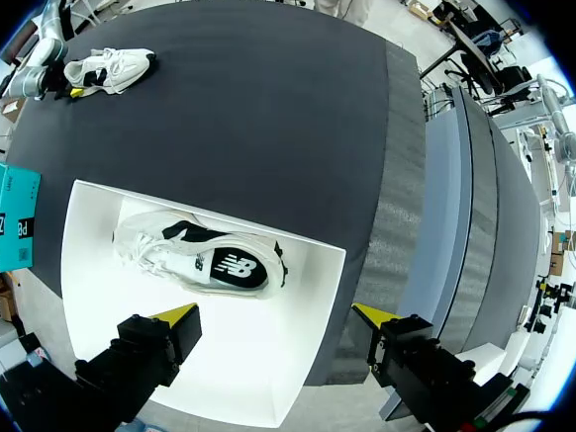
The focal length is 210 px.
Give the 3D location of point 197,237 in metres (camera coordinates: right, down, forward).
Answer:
(-0.120, 0.028, 0.257)

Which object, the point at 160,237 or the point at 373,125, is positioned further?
the point at 373,125

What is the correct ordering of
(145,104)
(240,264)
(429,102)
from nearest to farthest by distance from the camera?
(240,264) → (145,104) → (429,102)

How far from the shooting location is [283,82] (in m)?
0.37

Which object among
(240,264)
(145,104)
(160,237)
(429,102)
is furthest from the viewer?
(429,102)

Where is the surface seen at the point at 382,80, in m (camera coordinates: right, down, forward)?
(0.243, -0.346, 0.409)

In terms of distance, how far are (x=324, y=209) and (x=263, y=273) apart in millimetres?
154

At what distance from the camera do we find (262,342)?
1.099 feet

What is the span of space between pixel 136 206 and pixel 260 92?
0.32m

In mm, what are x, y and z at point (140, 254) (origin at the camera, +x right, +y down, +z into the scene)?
(-207, 51, 236)

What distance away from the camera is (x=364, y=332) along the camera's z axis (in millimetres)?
83

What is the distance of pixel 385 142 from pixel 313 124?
0.16 m

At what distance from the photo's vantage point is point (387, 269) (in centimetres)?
38.7

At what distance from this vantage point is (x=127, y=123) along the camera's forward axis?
1.032ft

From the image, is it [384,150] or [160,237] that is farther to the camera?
[384,150]

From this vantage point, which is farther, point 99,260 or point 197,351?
point 197,351

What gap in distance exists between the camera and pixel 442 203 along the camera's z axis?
0.57 meters

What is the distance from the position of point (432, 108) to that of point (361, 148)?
149.8cm

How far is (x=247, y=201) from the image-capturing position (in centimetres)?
34.8

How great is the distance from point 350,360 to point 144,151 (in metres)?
0.61

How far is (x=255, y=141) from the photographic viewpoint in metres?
0.35

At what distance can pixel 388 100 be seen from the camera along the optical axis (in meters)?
0.41

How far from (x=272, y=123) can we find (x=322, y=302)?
1.020ft
